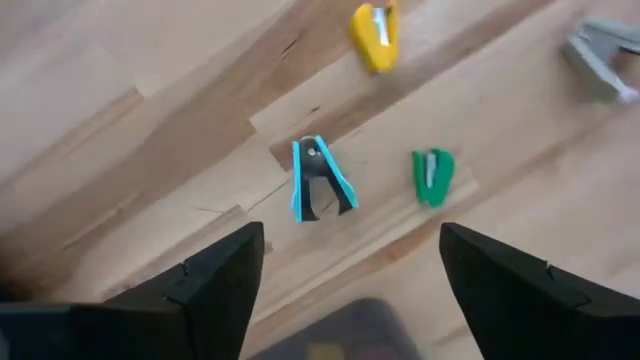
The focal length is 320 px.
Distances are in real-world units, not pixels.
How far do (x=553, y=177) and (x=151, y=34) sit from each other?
0.295 meters

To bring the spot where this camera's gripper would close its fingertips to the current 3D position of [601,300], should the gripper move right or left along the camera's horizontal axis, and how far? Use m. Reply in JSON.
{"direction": "right", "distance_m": 0.040}

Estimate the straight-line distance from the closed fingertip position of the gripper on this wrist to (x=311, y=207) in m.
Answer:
0.117

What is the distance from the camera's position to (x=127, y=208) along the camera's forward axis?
8.78 inches

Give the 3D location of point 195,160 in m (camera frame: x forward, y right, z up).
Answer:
(0.218, -0.085, 0.015)

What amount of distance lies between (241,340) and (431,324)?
0.744 feet

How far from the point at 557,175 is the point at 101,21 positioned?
0.326 meters

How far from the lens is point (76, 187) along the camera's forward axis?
8.51 inches

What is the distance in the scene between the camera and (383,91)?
21.6 cm

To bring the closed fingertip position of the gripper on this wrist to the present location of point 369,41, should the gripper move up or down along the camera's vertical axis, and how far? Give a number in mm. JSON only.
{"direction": "up", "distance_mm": 103}

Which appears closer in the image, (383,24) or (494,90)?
(383,24)

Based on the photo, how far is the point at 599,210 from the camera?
252 millimetres

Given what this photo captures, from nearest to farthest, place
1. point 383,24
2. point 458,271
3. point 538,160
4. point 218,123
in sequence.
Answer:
point 458,271 < point 383,24 < point 218,123 < point 538,160

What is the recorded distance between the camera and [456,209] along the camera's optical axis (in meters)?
0.242

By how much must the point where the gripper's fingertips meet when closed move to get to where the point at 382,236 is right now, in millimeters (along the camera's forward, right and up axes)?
(135, 35, -21)

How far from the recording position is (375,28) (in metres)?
0.191

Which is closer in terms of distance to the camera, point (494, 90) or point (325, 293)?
point (494, 90)

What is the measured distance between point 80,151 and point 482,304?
0.243 metres

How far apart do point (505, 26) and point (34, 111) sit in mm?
307

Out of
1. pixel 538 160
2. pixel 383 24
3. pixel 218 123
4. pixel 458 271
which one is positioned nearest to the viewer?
pixel 458 271

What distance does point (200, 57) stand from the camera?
7.92 inches

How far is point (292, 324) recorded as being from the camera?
0.259 m

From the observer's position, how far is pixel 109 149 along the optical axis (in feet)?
0.693

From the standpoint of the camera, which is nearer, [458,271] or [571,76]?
[458,271]

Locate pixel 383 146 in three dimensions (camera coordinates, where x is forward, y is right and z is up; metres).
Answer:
(0.226, 0.043, 0.025)

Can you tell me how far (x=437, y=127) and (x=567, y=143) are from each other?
0.330 feet

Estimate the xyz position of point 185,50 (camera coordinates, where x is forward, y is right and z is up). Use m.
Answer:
(0.199, -0.085, 0.082)
